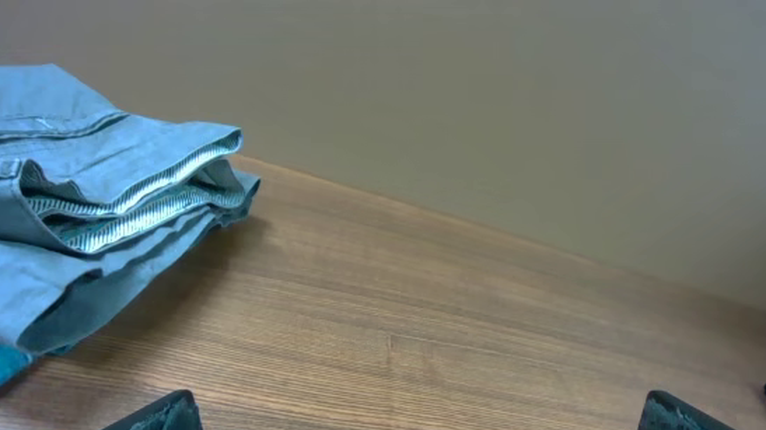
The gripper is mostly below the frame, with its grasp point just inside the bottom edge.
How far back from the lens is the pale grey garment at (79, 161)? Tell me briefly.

It's 12 in away.

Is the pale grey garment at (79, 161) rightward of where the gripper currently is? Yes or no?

no

